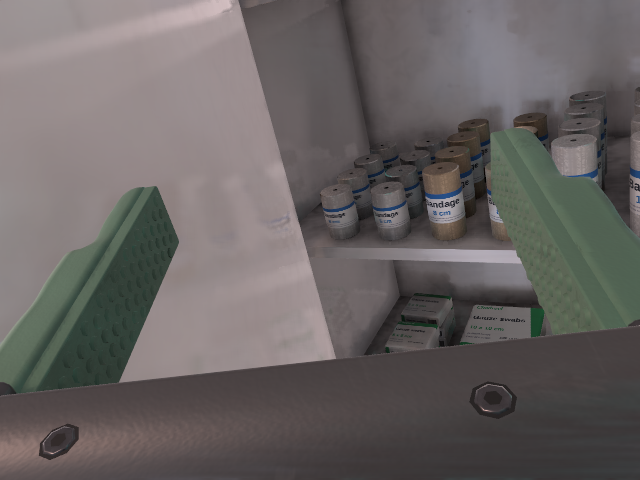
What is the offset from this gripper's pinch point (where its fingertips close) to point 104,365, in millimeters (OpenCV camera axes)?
(-46, 40, -38)

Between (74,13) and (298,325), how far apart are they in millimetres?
371

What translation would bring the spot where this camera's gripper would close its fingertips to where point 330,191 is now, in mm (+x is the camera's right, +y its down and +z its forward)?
(12, -46, 519)

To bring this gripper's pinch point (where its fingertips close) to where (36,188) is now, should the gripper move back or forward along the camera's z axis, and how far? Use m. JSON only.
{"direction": "forward", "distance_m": 0.053}

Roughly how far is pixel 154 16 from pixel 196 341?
0.20 meters

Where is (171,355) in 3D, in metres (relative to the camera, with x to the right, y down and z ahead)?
(-0.078, 0.061, 0.286)

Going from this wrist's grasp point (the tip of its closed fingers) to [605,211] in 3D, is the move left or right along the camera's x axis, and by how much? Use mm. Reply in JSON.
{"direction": "right", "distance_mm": 53}

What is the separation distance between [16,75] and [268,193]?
32.8cm

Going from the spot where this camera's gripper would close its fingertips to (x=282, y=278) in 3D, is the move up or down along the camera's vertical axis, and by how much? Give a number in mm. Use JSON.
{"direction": "down", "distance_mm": 51}

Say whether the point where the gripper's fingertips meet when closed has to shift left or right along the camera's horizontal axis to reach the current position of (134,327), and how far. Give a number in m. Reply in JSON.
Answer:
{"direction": "left", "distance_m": 0.045}

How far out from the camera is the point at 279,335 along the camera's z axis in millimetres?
483

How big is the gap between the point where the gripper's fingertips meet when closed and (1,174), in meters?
0.12

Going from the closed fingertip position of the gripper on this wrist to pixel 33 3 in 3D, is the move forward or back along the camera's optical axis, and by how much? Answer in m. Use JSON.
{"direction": "forward", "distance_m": 0.070}

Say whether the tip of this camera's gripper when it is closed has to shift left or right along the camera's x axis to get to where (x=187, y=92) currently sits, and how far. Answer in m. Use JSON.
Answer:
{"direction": "left", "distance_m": 0.091}

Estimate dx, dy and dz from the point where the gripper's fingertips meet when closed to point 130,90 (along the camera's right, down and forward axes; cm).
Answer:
(-10.2, -6.6, 13.8)

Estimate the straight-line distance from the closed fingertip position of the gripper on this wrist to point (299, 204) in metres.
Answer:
0.62

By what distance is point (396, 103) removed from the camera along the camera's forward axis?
907 millimetres

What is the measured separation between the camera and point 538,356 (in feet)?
0.20

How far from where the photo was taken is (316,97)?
80.6 cm

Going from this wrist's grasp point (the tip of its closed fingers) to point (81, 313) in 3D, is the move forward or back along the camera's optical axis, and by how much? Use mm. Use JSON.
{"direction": "back", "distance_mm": 44}
